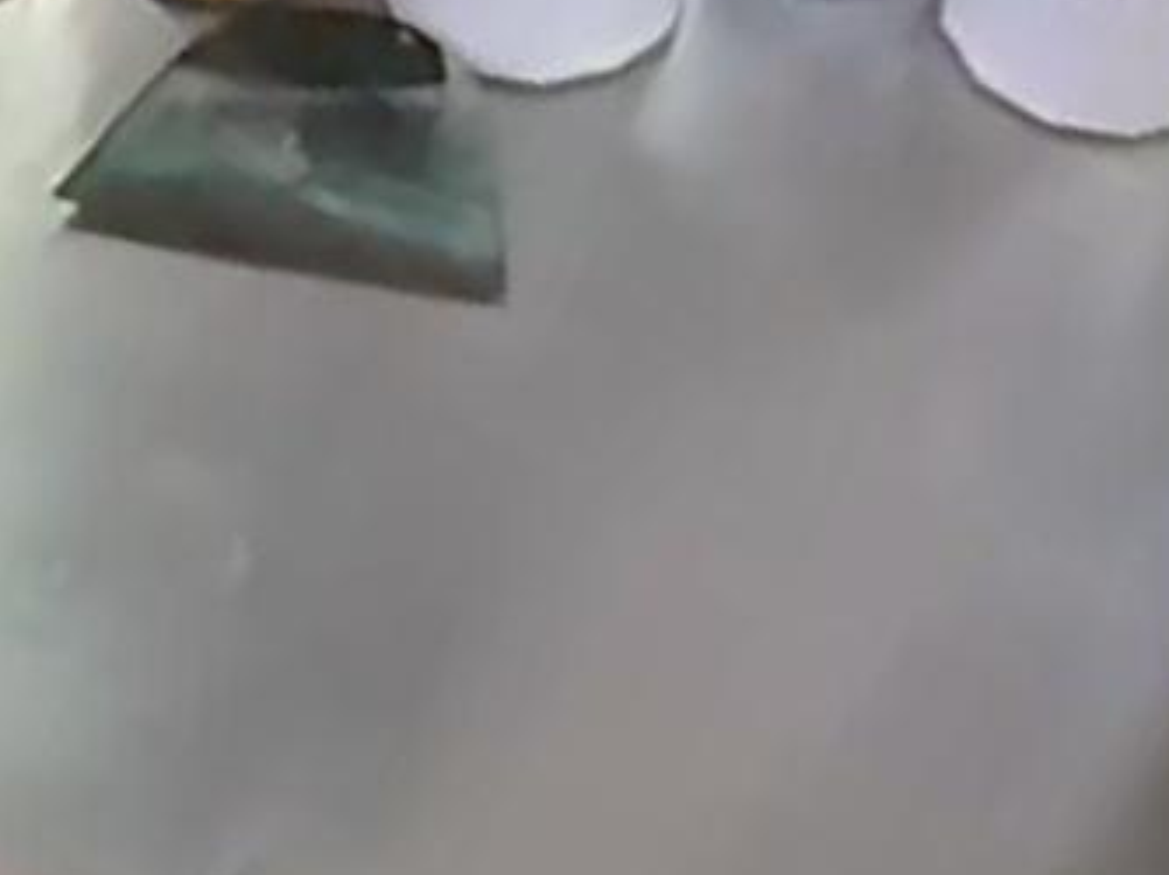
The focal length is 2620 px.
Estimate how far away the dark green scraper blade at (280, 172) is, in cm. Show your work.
Endpoints: (56, 192), (507, 268)
Physical size ≈ 8.9 cm
Size in pixels = sqrt((507 - 56)^2 + (268 - 192)^2) = 457 px
Distance = focal length * physical size / size in pixels = 2620 * 8.9 / 457 = 51.0 cm
